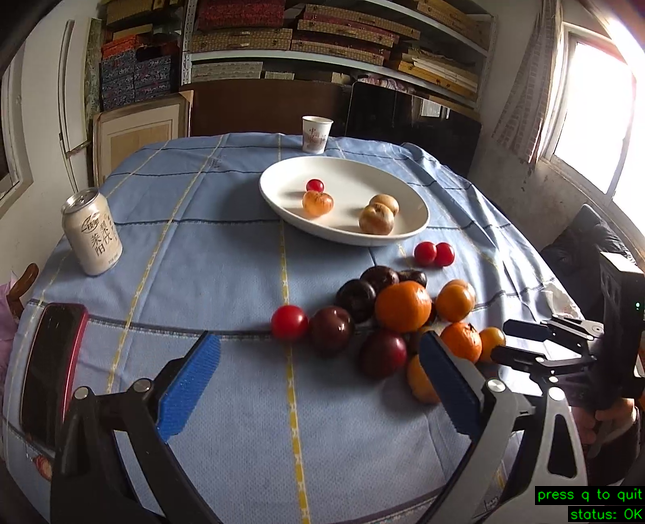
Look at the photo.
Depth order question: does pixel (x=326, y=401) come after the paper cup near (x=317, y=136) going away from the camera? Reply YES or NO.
NO.
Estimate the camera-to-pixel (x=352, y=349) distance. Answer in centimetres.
The depth is 20.4 cm.
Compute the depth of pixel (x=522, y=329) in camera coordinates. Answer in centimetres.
It's 18.6 cm away.
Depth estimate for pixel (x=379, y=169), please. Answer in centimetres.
Around 43.2 cm.
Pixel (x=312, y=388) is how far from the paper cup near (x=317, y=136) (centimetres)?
It's about 51.8 cm.
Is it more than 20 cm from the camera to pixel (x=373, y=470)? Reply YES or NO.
NO.
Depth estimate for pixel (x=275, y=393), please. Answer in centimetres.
16.6 cm.
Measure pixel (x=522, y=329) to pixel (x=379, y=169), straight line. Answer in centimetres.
Roughly 36.1 cm.
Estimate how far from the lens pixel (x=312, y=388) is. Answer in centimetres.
Its depth is about 17.3 cm.
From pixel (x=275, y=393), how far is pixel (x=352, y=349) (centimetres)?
About 7.6 cm apart.
